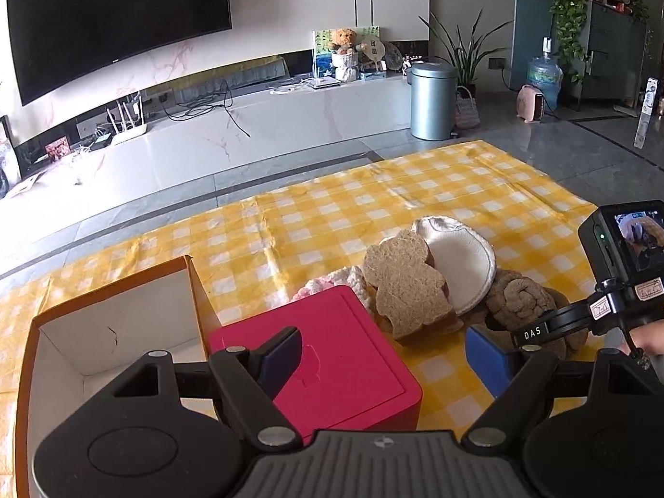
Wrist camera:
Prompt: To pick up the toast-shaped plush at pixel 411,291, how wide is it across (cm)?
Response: ~6.9 cm.

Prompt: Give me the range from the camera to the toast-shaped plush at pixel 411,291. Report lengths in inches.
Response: ~14.1 in.

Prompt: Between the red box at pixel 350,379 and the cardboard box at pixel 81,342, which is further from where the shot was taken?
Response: The cardboard box.

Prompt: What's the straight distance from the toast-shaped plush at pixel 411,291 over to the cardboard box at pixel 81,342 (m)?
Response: ~0.376 m.

